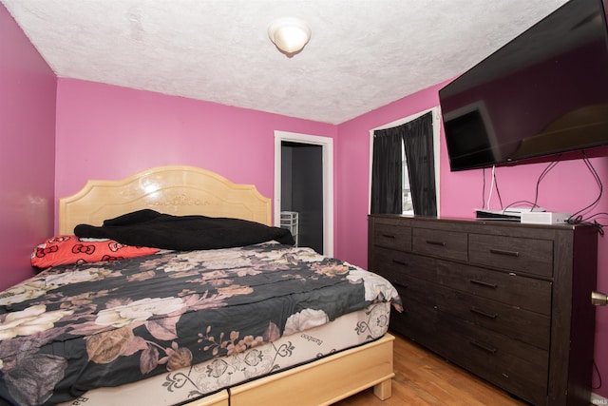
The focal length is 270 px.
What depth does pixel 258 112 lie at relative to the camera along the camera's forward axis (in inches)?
136

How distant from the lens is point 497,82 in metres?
1.75

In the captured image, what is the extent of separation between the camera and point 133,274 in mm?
1716

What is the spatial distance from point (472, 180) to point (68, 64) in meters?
3.65

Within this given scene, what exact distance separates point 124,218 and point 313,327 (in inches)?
84.8

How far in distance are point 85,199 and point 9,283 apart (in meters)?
1.05

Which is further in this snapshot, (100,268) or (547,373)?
(100,268)

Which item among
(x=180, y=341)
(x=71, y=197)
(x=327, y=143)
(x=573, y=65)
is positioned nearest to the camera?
(x=180, y=341)

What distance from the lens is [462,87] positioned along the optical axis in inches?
79.6

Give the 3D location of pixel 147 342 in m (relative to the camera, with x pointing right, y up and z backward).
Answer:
(-0.58, -0.52, -0.99)

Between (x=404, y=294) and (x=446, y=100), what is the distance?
164 centimetres

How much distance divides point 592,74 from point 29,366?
2537 millimetres

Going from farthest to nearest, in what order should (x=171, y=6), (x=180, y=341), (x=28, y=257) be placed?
(x=28, y=257) → (x=171, y=6) → (x=180, y=341)

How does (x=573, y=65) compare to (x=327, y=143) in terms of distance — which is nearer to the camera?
(x=573, y=65)

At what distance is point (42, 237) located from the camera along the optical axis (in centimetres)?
229

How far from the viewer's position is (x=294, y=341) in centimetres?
132

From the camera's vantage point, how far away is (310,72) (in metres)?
2.41

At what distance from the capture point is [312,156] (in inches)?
192

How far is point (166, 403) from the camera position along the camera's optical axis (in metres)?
1.04

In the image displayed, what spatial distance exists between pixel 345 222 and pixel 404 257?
5.42 ft

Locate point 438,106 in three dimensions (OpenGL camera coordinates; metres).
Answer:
(1.29, 0.92, -2.57)

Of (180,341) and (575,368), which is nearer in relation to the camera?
(180,341)

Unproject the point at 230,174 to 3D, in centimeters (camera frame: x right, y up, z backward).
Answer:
(-91, 35, -331)
